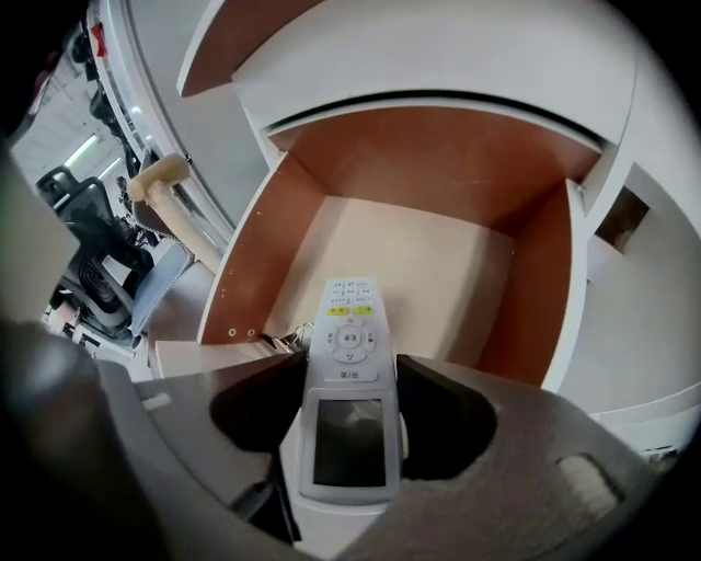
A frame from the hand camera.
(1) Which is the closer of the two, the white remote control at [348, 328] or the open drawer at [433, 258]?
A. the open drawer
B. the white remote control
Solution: B
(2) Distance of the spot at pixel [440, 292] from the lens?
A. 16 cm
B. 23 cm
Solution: A
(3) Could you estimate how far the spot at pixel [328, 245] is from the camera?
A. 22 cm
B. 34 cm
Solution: A
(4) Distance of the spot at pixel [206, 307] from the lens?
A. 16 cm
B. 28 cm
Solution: A
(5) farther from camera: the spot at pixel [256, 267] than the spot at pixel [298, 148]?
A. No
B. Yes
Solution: B
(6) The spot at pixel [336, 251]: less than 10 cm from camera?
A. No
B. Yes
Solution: A
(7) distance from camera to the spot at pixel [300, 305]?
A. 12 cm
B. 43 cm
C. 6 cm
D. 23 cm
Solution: D
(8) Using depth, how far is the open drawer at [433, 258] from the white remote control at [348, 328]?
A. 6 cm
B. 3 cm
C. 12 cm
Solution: C
